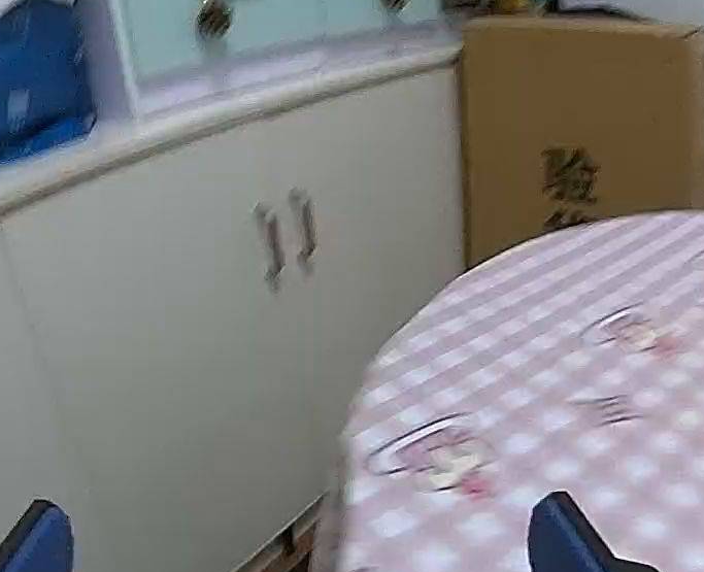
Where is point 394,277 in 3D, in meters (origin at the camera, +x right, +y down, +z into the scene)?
(0.076, -0.015, 1.138)

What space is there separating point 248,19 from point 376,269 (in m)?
0.467

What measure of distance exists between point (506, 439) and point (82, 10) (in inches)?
30.82

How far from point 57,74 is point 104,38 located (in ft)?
0.262

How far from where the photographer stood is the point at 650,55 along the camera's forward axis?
92.5cm

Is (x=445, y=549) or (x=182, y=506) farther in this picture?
(x=182, y=506)

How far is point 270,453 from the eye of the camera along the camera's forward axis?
0.965 m

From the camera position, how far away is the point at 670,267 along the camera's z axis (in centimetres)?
41.3

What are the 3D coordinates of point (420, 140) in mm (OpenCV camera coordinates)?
(123, -261, 1116)

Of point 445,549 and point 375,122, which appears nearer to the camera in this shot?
point 445,549

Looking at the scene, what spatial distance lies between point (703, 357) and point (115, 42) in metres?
0.746

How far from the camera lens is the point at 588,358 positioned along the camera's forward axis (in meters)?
0.323

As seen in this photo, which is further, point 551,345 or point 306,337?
point 306,337

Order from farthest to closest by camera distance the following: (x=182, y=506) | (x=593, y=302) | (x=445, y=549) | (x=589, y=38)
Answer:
1. (x=589, y=38)
2. (x=182, y=506)
3. (x=593, y=302)
4. (x=445, y=549)

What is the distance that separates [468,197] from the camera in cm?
125.7

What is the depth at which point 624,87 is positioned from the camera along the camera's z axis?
976 millimetres

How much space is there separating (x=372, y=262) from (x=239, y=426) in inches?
14.18

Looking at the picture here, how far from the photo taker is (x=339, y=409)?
1.093 metres

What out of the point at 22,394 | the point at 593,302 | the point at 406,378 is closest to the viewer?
the point at 406,378

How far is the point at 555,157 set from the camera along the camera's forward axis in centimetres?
110.6

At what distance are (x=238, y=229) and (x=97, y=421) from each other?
0.305 meters

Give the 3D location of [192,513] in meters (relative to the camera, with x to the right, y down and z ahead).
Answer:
(-0.228, 0.327, 0.852)

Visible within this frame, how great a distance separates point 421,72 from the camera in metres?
1.081
